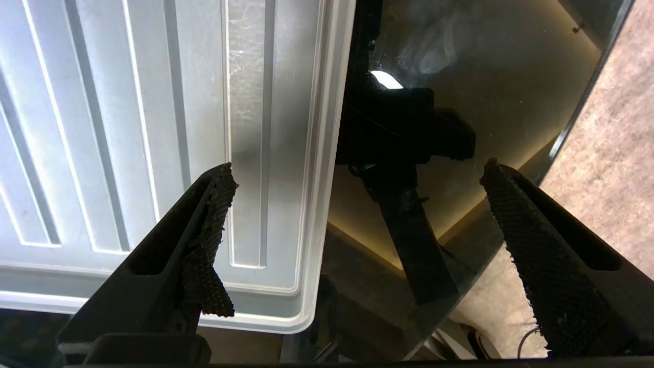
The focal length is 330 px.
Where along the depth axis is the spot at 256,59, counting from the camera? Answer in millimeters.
Close to 109 mm.
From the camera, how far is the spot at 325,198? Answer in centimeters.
12.7 cm.
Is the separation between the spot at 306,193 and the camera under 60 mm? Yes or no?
No.
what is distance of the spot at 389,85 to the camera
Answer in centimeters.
Roughly 12.3 cm.
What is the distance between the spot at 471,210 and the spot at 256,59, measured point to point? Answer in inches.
4.4 in
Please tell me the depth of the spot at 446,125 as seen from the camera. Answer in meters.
Somewhere near 0.130 m.
